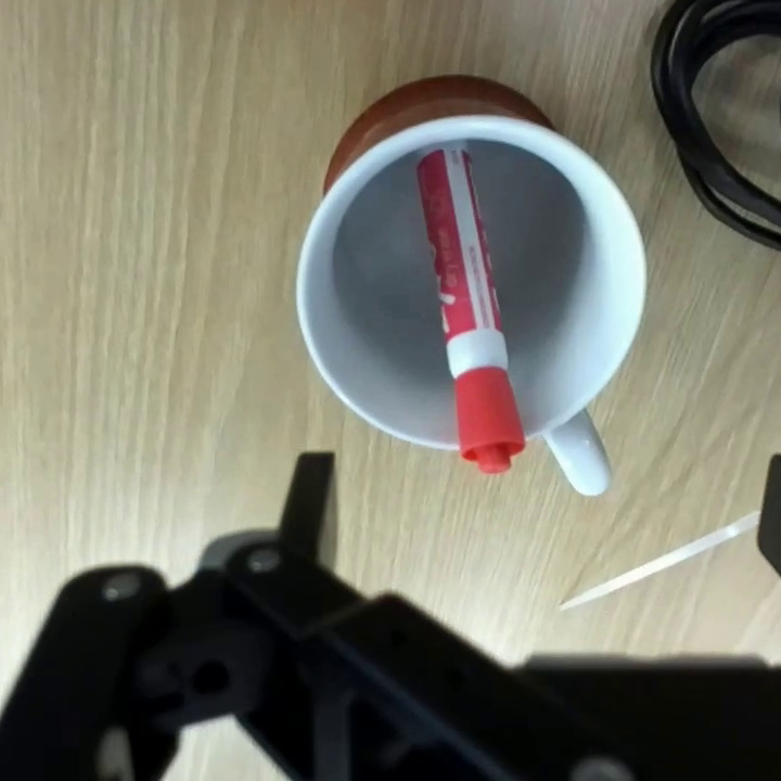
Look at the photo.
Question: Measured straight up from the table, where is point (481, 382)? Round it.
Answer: 10 cm.

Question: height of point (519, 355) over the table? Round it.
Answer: 6 cm.

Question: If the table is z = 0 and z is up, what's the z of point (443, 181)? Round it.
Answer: 4 cm.

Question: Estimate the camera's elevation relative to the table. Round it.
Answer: 29 cm.

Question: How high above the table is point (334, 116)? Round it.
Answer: 0 cm.

